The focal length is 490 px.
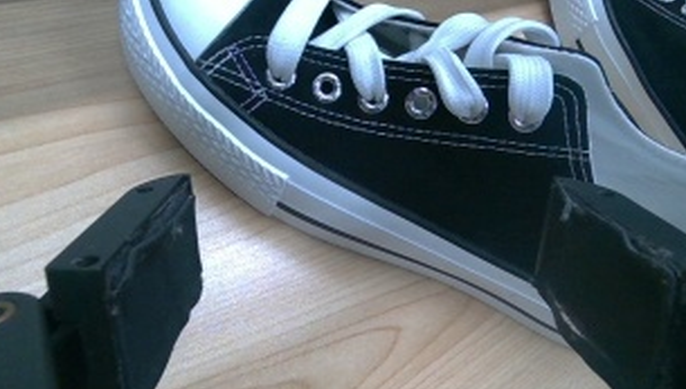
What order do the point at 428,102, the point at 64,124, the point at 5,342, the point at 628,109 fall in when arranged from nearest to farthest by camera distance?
the point at 5,342
the point at 428,102
the point at 64,124
the point at 628,109

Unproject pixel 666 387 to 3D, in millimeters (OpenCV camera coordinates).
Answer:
(50, 30, 74)

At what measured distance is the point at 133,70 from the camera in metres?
0.18

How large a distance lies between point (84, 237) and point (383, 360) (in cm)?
11.9

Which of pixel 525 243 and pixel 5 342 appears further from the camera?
pixel 525 243

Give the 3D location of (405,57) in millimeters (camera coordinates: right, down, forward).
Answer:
(20, -44, 160)

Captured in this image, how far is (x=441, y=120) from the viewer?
156 mm

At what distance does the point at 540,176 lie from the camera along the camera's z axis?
0.517 feet

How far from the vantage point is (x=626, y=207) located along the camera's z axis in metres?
0.09

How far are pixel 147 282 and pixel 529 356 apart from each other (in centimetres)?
15.8

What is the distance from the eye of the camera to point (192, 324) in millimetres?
157

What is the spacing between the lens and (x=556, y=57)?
15.5 centimetres

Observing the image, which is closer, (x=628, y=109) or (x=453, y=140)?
(x=453, y=140)

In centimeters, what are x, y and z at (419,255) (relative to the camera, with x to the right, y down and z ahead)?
(2.7, 2.2, 17.5)

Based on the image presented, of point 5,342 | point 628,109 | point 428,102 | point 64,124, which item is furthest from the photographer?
point 628,109

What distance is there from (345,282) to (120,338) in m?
0.11

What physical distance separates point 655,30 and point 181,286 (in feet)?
0.89

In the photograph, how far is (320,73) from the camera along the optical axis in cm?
16.1

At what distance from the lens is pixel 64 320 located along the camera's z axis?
2.81 inches

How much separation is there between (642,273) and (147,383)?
82 millimetres

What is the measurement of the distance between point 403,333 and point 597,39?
206mm

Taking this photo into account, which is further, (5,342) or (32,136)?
(32,136)

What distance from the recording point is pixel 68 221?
6.33 inches
